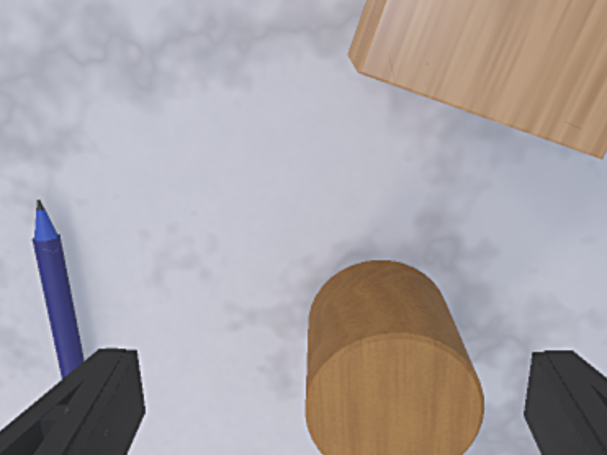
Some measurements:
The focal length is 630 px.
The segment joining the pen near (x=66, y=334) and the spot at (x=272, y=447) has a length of 8 cm.
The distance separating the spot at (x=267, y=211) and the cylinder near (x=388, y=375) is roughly 7 cm.
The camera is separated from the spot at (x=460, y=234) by 20 cm.
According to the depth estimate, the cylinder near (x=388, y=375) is 16 cm from the camera.
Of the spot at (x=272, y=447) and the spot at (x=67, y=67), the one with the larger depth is the spot at (x=272, y=447).
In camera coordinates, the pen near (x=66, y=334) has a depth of 21 cm.
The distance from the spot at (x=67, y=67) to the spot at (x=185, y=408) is 12 cm.
